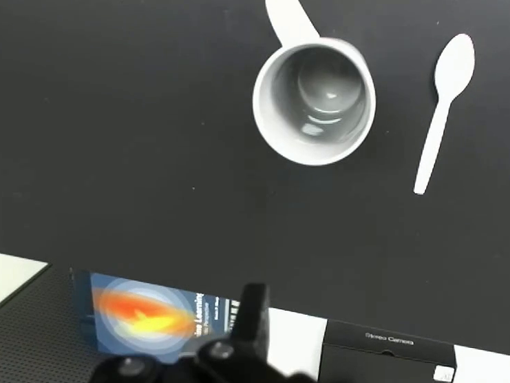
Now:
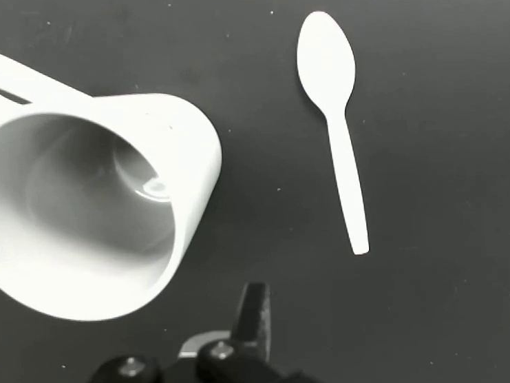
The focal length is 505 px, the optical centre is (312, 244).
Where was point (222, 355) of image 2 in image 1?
on the gripper
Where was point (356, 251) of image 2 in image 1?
[415, 190]
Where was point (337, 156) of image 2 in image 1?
[434, 127]
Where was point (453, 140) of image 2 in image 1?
[508, 147]
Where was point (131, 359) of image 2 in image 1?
on the gripper
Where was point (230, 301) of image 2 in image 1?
[322, 192]
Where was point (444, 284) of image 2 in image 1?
[460, 235]
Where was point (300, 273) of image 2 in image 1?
[375, 191]
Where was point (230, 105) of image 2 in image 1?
[384, 68]
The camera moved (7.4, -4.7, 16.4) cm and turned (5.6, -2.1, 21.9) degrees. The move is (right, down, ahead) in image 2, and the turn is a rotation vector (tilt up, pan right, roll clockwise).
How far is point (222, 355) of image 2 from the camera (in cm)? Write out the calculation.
Same point in image 1: it moves with the camera, so can't triangulate
Estimated depth ≈ 11.3 cm
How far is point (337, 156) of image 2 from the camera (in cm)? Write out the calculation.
Same point in image 1: (434, 127)
Lens distortion: small
With the camera's turn undone = (434, 127) rotated by (-5.6, 2.1, -21.9) degrees = (408, 136)
Shift in x = 408 − 337 = 71 px
Pixels from centre = 408 − 312 = 96 px
Depth = (focal length × move right − pixels from centre × move ahead) / shift = (505 × 7.4 − 96 × 16.4) / 71 = (3737 − 1574.4) / 71 = 2162.6 / 71 = 30.5 cm
